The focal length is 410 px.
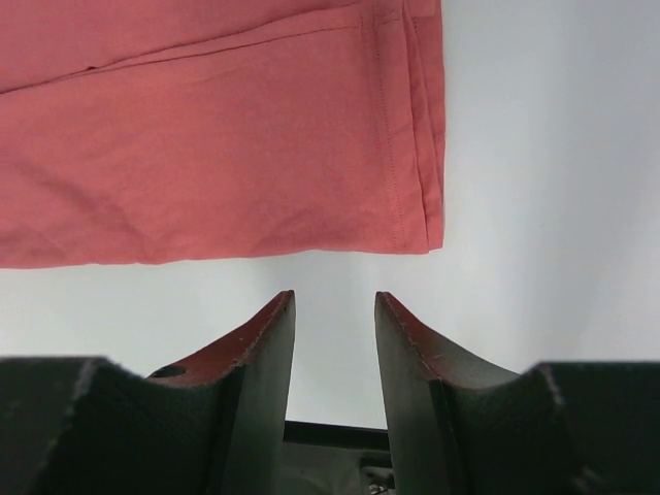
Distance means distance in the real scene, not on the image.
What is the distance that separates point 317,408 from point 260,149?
26.7 cm

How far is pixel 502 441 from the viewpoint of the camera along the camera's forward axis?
45mm

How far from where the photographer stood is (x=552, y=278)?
0.290 metres

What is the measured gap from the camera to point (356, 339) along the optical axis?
1.143 ft

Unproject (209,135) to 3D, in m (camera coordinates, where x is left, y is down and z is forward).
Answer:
(0.083, -0.084, 0.269)

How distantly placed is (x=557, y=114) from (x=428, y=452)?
0.238m

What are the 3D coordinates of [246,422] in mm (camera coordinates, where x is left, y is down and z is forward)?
(16, 32, 77)

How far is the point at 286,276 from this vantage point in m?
0.324

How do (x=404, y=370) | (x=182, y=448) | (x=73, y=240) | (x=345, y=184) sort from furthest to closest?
(x=73, y=240)
(x=345, y=184)
(x=404, y=370)
(x=182, y=448)

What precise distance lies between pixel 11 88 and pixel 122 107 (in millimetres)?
87

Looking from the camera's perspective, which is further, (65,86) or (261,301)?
(261,301)

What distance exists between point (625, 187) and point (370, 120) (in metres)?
0.172

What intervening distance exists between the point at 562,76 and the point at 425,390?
0.766 ft

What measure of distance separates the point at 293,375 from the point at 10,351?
0.324m

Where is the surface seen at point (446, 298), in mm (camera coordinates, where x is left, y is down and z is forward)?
(-92, 32, 313)

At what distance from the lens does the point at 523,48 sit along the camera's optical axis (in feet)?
0.721

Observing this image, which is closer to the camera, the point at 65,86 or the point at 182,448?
the point at 182,448

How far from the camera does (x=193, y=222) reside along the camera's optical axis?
1.010 ft

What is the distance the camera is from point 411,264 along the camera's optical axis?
0.991ft

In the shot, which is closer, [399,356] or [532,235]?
[399,356]

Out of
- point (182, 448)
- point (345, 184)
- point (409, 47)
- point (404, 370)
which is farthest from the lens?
point (345, 184)

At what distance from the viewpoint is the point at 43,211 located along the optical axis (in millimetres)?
325

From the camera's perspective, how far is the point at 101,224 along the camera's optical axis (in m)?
0.323
